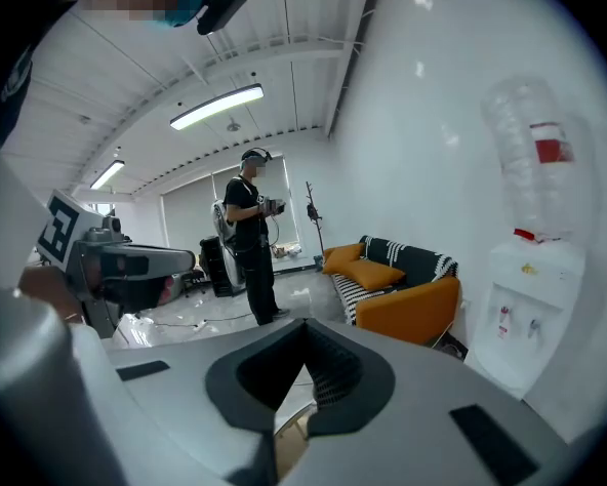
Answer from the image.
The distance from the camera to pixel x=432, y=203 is thirty-three inches.
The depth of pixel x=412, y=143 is thirty-four inches.
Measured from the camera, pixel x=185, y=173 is one hundred fifteen inches away.
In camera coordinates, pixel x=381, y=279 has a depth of forty-four inches.
